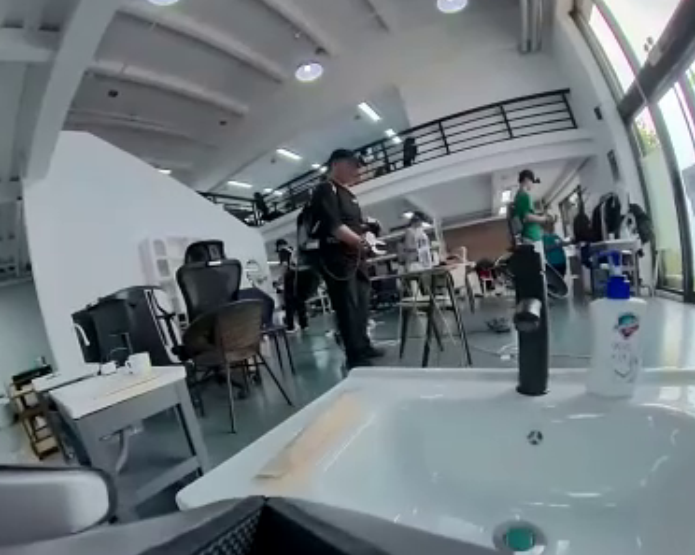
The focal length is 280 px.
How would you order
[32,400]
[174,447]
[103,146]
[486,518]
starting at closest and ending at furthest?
[486,518]
[174,447]
[32,400]
[103,146]

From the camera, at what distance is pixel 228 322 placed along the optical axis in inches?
51.69

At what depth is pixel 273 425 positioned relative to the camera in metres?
1.275

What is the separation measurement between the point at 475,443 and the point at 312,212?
199.6cm

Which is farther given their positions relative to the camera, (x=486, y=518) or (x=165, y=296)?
(x=165, y=296)

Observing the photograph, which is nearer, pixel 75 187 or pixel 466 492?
pixel 466 492

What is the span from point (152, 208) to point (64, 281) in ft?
6.359

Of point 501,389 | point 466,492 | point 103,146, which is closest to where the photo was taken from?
point 466,492

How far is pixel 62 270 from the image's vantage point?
1.814 m

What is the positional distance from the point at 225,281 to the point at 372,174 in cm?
527.3

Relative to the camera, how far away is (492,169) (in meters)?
5.257

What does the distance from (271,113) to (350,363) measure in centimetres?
655.2

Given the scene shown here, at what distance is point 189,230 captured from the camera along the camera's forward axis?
156.89 inches

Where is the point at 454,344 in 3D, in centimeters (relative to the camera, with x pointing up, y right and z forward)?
(-51.4, 89.9, 232.2)

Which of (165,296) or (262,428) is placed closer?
(262,428)

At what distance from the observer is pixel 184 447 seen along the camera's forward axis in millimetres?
845

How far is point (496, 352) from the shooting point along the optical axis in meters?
1.995

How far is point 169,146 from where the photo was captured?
247.64 inches

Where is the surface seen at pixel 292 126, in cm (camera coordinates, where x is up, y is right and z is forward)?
(358.5, -111.7, 654.5)

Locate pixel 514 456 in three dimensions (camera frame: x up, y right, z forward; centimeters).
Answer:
(-19.8, 21.7, 29.1)

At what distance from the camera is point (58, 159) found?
2.257 meters

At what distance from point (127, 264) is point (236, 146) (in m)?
5.134

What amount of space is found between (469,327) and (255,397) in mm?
2235
